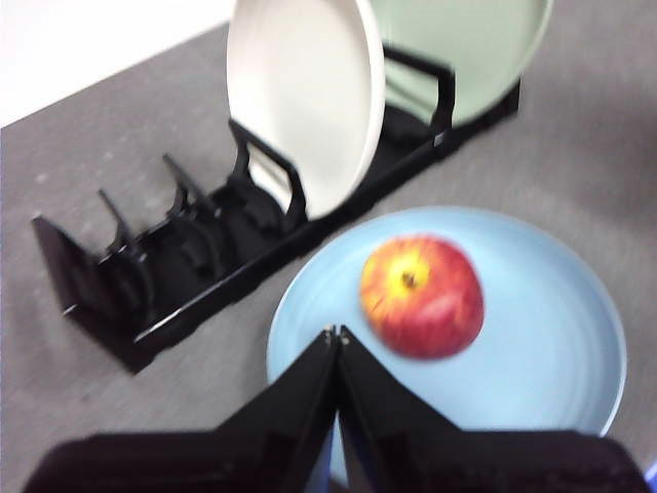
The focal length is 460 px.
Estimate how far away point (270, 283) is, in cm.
35.7
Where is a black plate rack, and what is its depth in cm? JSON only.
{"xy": [175, 278], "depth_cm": 35.5}
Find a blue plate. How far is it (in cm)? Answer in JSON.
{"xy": [554, 340], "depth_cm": 27.1}
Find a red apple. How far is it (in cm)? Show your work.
Pixel: (423, 298)
Opposite edges: (414, 236), (429, 359)
Size in pixels = √((429 - 414)² + (359 - 236)²) = 124 px
Physical size ≈ 7.0 cm
Distance = focal length × physical size / size in pixels = 460 × 7.0 / 124 = 26.0 cm
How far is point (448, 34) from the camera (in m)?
0.402
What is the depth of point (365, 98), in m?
0.311
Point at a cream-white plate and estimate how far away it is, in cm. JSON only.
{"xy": [304, 98], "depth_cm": 37.2}
